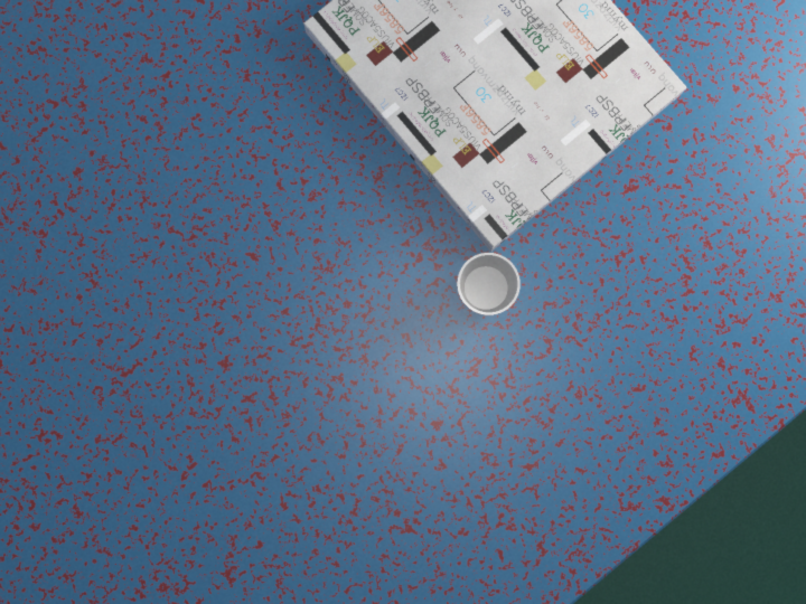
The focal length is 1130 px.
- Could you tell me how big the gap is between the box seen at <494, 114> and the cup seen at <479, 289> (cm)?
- Roughly 0.6 centimetres
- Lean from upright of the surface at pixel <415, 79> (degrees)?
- Roughly 90 degrees
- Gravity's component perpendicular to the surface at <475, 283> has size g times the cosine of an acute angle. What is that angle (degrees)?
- Roughly 0 degrees
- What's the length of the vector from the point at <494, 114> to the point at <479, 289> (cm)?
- Roughly 13.5 centimetres
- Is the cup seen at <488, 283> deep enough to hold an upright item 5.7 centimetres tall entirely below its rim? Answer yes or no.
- No
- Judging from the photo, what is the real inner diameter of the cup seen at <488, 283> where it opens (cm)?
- Roughly 4.3 centimetres
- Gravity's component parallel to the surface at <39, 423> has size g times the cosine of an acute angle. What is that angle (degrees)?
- Roughly 90 degrees
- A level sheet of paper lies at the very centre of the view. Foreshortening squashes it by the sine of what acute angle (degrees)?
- Roughly 85 degrees
